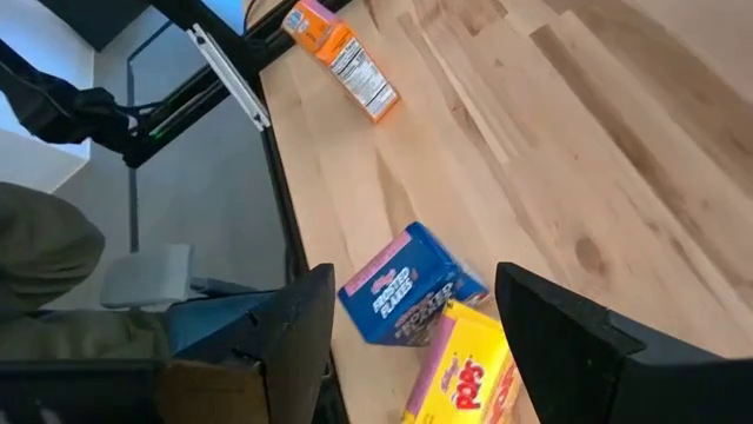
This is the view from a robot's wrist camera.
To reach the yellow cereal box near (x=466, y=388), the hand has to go right.
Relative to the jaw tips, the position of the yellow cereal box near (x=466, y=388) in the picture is lower.
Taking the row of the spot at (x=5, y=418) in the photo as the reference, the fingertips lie above it.
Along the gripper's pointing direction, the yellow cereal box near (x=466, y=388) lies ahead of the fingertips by 5.4 centimetres.
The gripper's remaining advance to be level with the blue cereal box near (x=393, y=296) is 10.2 centimetres.
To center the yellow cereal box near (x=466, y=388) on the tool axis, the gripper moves 3.2 centimetres right and 9.7 centimetres down.
